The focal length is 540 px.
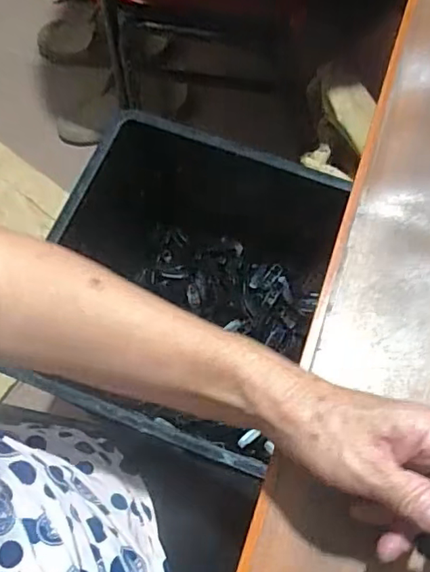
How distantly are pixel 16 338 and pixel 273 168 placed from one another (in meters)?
0.562

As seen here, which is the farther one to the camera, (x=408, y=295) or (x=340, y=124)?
(x=340, y=124)

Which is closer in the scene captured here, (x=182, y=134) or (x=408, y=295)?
(x=408, y=295)

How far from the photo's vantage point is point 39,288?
0.328m

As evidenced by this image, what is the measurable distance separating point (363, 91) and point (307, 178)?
253 millimetres

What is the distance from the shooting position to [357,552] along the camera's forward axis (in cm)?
29.8

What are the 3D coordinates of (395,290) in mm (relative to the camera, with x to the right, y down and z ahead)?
(130, 4, 379)

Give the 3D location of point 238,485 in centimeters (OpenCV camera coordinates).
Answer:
(2.4, 21.9, 56.1)

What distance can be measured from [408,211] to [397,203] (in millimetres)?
11

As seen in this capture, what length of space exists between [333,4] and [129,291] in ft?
2.372

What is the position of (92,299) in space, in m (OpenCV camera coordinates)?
(-0.065, 0.012, 0.321)

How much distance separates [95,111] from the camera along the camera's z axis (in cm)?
133.9

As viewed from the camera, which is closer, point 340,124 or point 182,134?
point 182,134

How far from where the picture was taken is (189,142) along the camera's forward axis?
86.0cm

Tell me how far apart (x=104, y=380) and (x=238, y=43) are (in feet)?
2.404

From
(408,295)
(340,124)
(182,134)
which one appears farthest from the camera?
(340,124)

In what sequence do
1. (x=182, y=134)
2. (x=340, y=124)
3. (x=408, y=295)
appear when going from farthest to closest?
(x=340, y=124), (x=182, y=134), (x=408, y=295)

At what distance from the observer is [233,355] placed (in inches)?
11.42

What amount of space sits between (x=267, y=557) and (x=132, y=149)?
0.712 metres

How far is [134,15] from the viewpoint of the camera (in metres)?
0.965

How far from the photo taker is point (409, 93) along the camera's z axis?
446 mm

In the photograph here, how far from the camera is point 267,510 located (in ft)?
1.064

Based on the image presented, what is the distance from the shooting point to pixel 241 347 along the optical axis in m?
0.293
